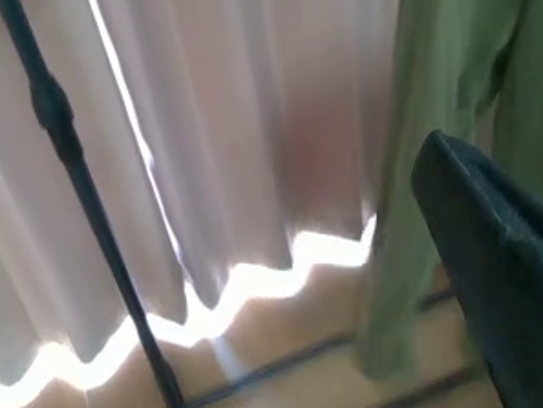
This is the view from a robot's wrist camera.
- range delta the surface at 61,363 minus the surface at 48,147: 31 cm.
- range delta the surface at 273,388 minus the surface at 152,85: 28 cm.
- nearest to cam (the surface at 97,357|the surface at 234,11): The surface at 234,11.
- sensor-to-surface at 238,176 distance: 106 cm.
